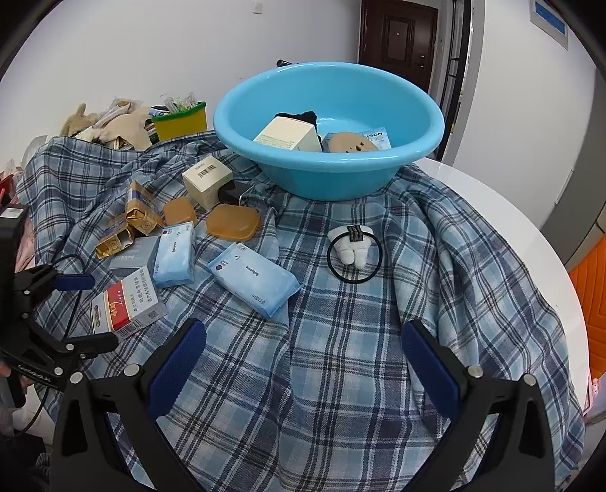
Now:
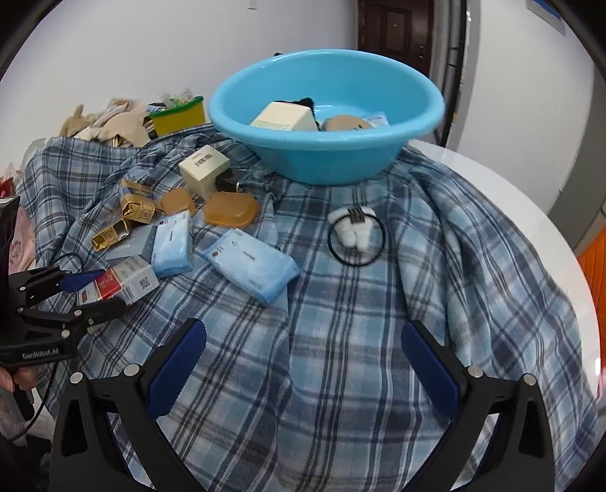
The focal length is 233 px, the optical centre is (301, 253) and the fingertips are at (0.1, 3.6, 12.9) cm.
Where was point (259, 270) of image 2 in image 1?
[262, 286]
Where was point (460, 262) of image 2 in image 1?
[452, 281]
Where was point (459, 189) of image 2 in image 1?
[455, 207]
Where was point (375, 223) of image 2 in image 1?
[373, 241]
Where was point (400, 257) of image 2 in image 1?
[395, 275]
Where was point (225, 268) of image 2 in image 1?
[229, 283]
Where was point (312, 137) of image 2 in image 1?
[316, 159]
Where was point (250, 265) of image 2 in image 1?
[254, 281]
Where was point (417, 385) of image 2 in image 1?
[408, 396]
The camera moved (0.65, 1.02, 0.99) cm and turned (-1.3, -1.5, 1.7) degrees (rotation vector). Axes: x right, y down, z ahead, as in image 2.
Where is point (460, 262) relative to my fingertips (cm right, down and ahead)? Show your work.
Match in image 1: (452, 281)
Lens distortion: too large to triangulate
Depth by eye ≈ 17.6 cm
Right of the camera ≈ 14.4 cm
Down from the camera ≈ 0.8 cm
Offset = (right, down, depth) - fingertips = (14.4, 0.8, 17.6) - (0.1, 3.6, 12.9) = (14.3, -2.8, 4.7) cm
If I closed now, would that point be between the fingertips? no
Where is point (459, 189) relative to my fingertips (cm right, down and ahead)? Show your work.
Match in image 1: (455, 207)
Lens distortion: too large to triangulate
Depth by eye ≈ 23.7 cm
Right of the camera ≈ 19.9 cm
Down from the camera ≈ -8.2 cm
Offset = (right, down, depth) - fingertips = (19.9, -8.2, 23.7) - (0.1, 3.6, 12.9) = (19.8, -11.8, 10.8) cm
If I closed now, would that point be between the fingertips? no
